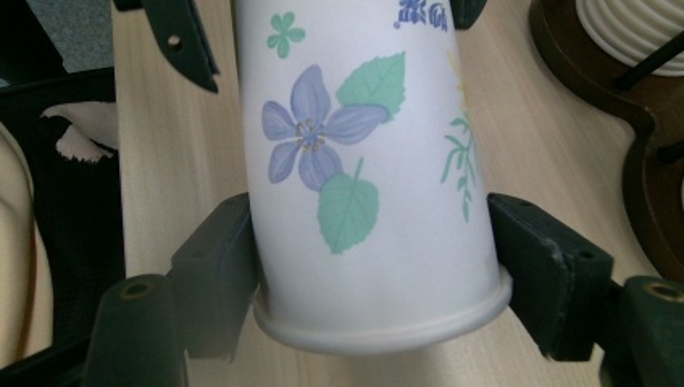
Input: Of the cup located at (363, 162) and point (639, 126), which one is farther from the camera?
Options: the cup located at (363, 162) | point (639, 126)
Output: point (639, 126)
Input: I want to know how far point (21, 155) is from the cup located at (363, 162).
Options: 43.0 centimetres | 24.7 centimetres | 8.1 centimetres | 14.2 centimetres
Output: 24.7 centimetres
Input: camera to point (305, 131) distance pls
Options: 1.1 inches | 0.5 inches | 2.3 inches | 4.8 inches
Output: 2.3 inches
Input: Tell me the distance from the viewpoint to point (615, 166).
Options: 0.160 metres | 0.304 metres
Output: 0.160 metres
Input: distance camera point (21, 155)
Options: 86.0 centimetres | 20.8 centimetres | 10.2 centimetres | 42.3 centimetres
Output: 20.8 centimetres
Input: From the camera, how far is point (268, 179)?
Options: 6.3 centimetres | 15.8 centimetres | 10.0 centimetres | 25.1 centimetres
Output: 6.3 centimetres
